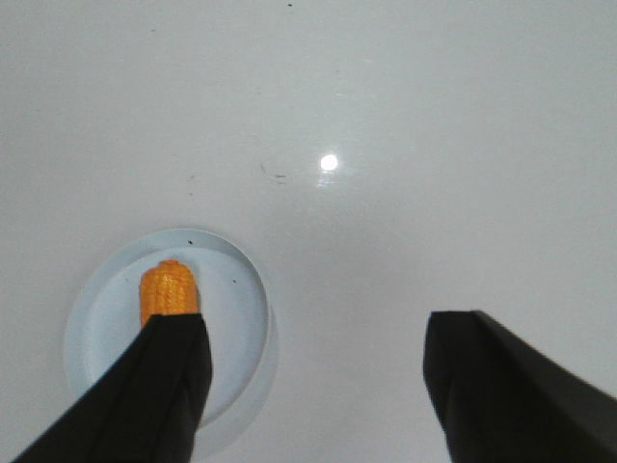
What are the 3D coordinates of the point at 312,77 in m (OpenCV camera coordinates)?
(0.008, -0.153, 0.510)

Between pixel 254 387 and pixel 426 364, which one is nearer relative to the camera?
pixel 426 364

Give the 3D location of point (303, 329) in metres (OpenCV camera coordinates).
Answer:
(-0.002, 0.095, 0.415)

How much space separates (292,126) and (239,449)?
30.3 cm

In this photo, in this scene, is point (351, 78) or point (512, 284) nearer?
point (512, 284)

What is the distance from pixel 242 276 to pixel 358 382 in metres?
0.138

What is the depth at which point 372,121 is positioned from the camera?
1.578 feet

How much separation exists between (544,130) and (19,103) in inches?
22.17

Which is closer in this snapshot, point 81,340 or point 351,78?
point 81,340

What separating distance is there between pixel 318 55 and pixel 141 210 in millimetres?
250

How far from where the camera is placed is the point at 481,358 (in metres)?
0.095

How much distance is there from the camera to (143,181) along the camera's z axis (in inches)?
19.30

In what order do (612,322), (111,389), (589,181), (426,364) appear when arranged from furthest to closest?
(589,181) → (612,322) → (426,364) → (111,389)

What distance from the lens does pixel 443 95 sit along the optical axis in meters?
0.481

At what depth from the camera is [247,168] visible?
0.481 m

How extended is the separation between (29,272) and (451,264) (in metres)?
0.403

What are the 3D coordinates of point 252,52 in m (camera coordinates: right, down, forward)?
(-0.060, -0.187, 0.532)

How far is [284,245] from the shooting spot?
1.461ft

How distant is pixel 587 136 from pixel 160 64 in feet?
1.473

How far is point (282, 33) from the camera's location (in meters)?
0.536

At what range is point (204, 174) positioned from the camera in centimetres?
48.4

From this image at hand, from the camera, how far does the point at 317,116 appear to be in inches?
19.36

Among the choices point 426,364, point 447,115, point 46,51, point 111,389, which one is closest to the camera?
point 111,389
